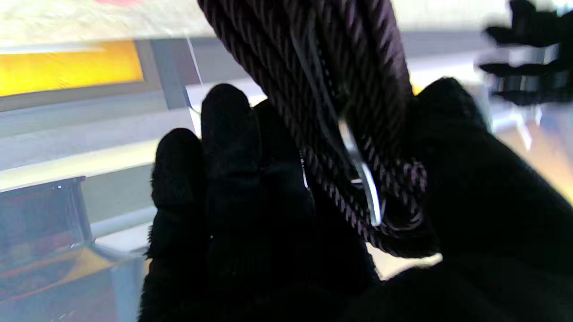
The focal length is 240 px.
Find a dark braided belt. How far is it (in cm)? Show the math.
Pixel: (317, 49)
Edges: (294, 141), (406, 67)
Size in the image = √((406 − 294)² + (141 − 67)²) = 134 px
Actual size ≈ 4.1 cm
Depth = focal length × actual size ÷ size in the image = 240 × 4.1 ÷ 134 = 7.3 cm
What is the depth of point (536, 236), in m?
0.048
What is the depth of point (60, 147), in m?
0.292
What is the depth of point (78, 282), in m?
0.276
